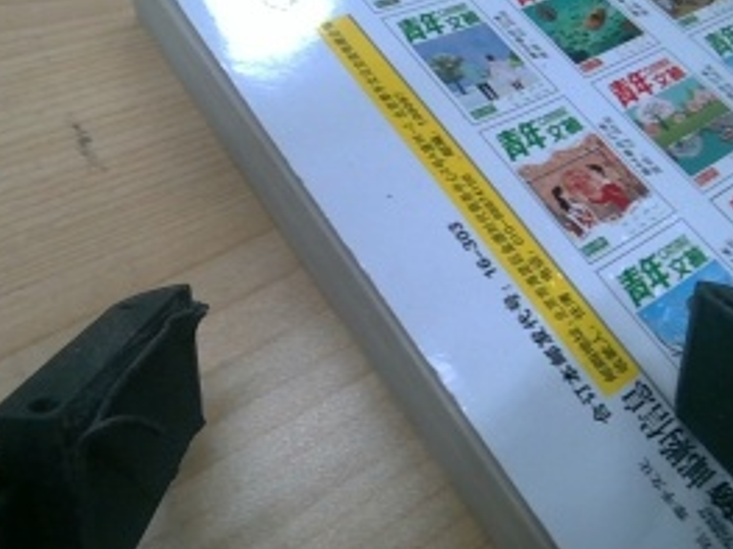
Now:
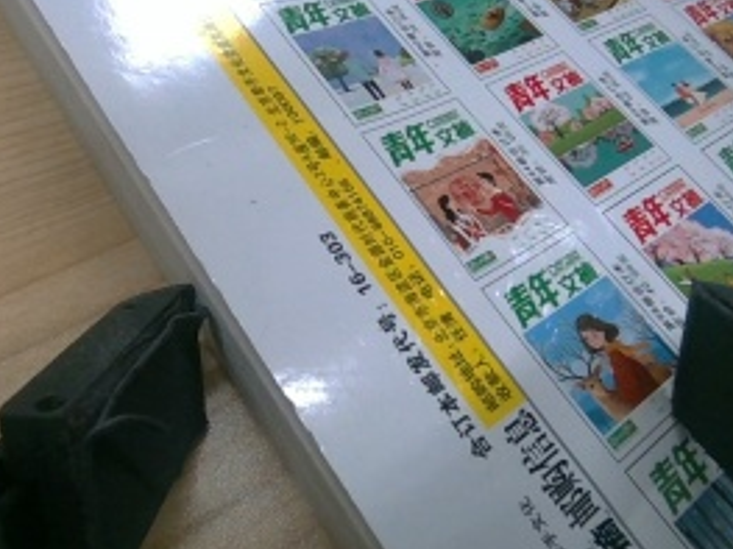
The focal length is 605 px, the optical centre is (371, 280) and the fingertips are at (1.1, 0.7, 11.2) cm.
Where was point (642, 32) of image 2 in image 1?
out of view
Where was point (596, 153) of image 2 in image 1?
[700, 143]
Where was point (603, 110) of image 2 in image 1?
[706, 102]
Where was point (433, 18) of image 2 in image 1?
[538, 21]
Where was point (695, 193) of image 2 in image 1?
out of view
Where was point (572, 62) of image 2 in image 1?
[674, 58]
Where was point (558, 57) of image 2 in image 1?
[660, 53]
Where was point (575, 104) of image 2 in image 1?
[679, 98]
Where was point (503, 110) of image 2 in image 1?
[608, 105]
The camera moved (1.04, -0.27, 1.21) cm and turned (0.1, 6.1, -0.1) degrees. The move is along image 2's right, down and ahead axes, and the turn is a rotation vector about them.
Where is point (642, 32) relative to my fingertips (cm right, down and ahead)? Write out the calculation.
Match in image 1: out of view, so can't triangulate
Depth by eye ≈ 14.5 cm
Right of the camera = (x − centre x) × depth / focal length = (642 − 371) × 14.5 / 605 = 6.5 cm
Down from the camera = (y − centre y) × depth / focal length = (32 − 280) × 14.5 / 605 = -5.9 cm
From the fingertips = (right, down, depth) − fingertips = (6.5, -5.9, 14.5) − (1.1, 0.7, 11.2) = (5.4, -6.6, 3.3) cm
Between the fingers? no
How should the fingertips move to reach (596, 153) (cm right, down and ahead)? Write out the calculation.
Match in image 1: (700, 143)
Lens distortion: small
Without the rotation = (700, 143) rotated by (-0.1, -6.1, 0.1) degrees = (621, 151)
Parallax in x = 621 − 596 = 25 px
Pixels from centre = 621 − 371 = 250 px
Depth = (focal length × move right − pixels from centre × move ahead) / parallax = (605 × 1.04 − 250 × 1.21) / 25 = (629.2 − 302.5) / 25 = 326.7 / 25 = 13.1 cm
Right of the camera = (x − centre x) × depth / focal length = (596 − 371) × 13.1 / 605 = 4.9 cm
Down from the camera = (y − centre y) × depth / focal length = (153 − 280) × 13.1 / 605 = -2.7 cm
From the fingertips = (right, down, depth) − fingertips = (4.9, -2.7, 13.1) − (1.1, 0.7, 11.2) = (3.8, -3.4, 1.9) cm
Between the fingers? no
